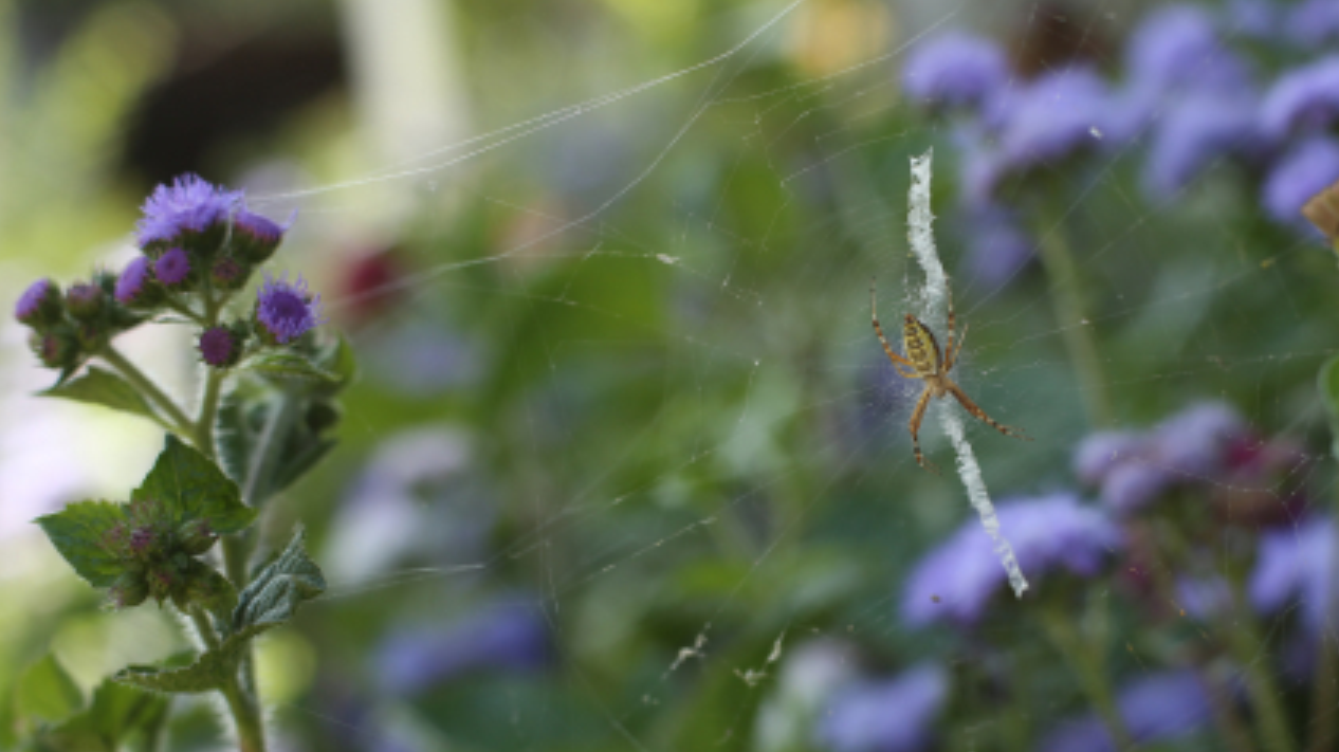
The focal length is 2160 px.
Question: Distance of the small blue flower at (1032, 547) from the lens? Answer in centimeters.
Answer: The depth is 40.0 cm.

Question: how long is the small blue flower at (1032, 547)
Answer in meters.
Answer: close to 0.041 m

